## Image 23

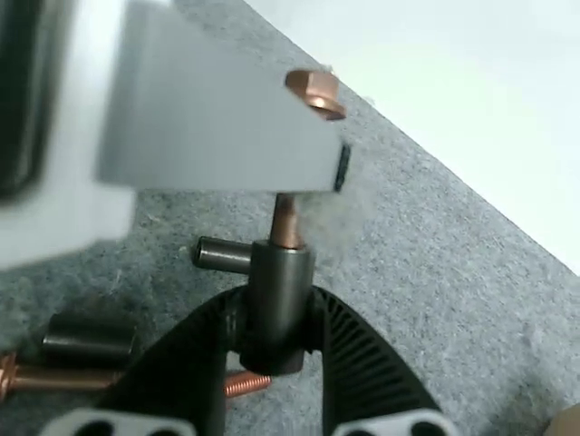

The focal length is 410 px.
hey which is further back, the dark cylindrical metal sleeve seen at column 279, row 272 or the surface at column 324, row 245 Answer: The surface at column 324, row 245.
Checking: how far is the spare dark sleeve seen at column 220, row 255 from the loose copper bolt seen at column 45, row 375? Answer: Roughly 0.093 m.
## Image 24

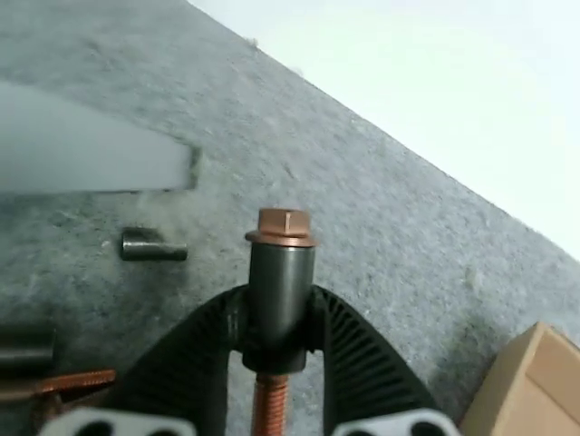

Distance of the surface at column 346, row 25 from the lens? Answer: Roughly 0.407 m.
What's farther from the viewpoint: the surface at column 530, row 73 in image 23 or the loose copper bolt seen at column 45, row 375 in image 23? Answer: The surface at column 530, row 73 in image 23.
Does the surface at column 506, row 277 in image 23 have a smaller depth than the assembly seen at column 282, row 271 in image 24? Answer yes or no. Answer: No.
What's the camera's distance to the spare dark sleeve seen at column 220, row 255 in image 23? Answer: Roughly 0.219 m.
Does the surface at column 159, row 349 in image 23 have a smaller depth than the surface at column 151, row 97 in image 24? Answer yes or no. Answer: Yes.
